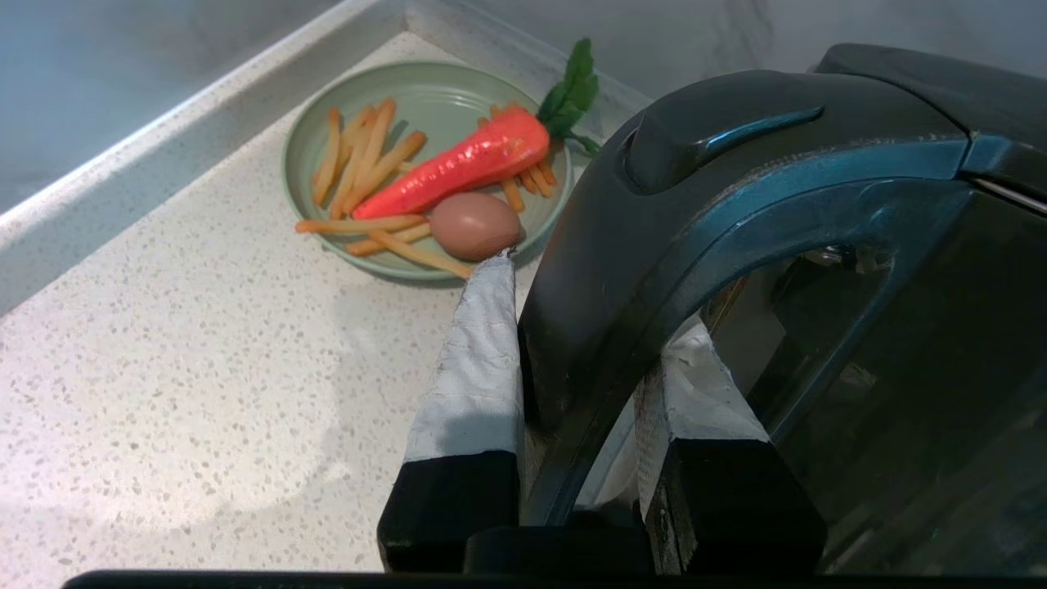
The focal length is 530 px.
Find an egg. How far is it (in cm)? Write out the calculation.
Position in the image: (474, 222)
Edges: (438, 242), (509, 207)
Apparent size = √((509 - 438)² + (242 - 207)²) = 79 px
True size ≈ 5.2 cm
Distance from the camera = focal length · true size / apparent size = 530 · 5.2 / 79 = 34.9 cm
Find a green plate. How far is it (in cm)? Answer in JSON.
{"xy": [445, 95], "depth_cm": 42.3}
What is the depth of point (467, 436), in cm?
8.4
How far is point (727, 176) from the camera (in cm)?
8.7
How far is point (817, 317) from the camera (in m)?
0.13
